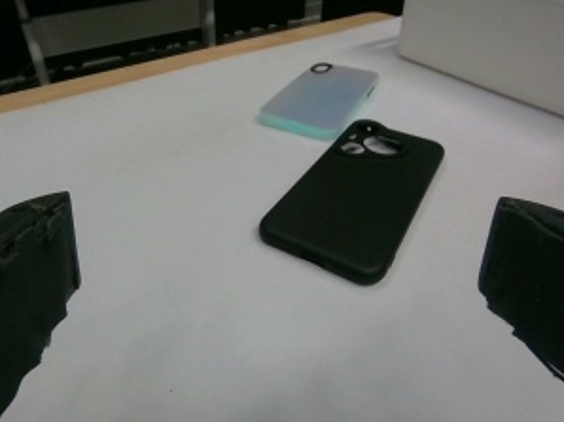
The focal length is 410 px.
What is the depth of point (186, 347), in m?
0.190
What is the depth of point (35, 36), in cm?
152.4
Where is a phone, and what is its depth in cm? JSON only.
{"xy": [339, 218], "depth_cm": 24.8}
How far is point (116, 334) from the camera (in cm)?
19.5
